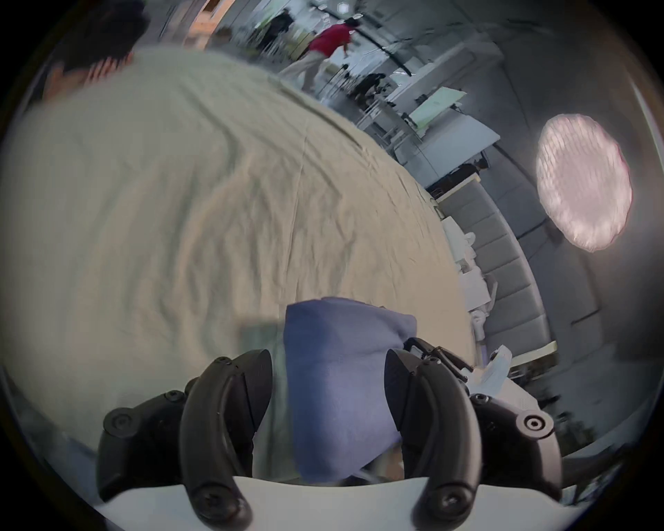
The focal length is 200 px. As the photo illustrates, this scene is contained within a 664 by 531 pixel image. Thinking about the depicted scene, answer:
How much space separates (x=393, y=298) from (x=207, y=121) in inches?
16.59

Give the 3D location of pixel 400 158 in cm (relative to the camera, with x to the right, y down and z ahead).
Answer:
(143.7, -227.1, 358.7)

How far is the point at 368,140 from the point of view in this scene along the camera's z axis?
78.5 cm

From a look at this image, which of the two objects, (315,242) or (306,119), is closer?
(315,242)

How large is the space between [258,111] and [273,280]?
38.5cm

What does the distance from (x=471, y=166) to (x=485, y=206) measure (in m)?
3.650

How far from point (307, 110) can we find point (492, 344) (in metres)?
1.270

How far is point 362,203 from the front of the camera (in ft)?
1.294

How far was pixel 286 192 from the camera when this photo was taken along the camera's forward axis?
0.831 ft

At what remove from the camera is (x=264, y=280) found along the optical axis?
17.8 centimetres

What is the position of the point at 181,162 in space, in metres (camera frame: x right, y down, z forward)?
(-0.173, -0.119, 0.161)

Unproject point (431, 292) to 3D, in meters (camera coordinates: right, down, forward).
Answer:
(0.251, 0.067, 0.452)

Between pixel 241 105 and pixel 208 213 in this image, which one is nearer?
pixel 208 213

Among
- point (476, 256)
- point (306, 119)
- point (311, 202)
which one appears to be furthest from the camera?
point (476, 256)

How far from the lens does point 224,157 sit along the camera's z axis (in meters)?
0.207

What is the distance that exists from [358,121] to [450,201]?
2.709 metres

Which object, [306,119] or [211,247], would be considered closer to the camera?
[211,247]

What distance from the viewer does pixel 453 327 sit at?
48.3 cm

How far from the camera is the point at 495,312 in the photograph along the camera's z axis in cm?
75.6

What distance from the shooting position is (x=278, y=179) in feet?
0.838

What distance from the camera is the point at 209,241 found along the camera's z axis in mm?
155

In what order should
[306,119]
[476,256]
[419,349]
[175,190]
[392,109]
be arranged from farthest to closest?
[392,109]
[476,256]
[306,119]
[419,349]
[175,190]

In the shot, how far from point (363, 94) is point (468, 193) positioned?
6.135m
